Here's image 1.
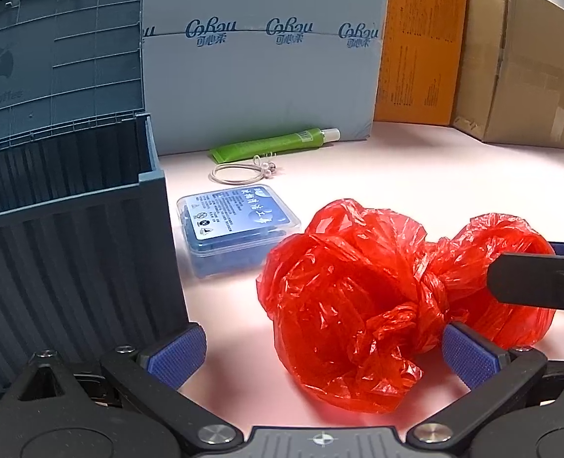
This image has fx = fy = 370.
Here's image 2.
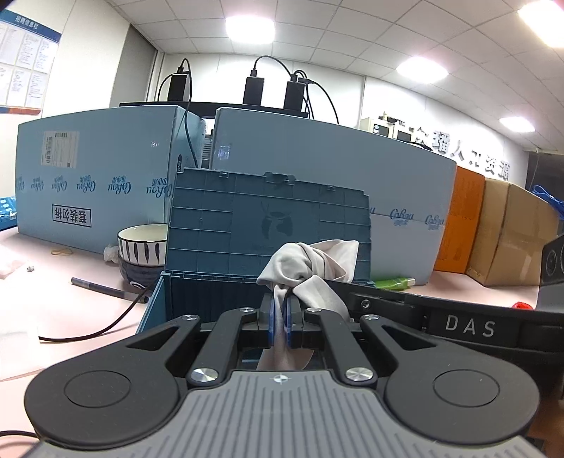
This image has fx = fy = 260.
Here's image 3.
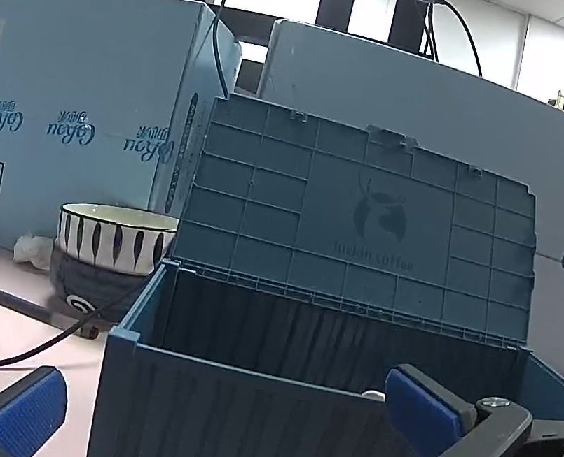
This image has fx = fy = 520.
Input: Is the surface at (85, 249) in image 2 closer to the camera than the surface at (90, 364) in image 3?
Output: no
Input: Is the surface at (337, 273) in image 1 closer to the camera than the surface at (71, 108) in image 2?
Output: yes
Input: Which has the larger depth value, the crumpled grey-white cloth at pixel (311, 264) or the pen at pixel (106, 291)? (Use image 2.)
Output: the pen
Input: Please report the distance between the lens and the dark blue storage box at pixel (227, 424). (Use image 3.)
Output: 5.8 inches
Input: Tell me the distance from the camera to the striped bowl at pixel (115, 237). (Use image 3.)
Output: 13.3 inches
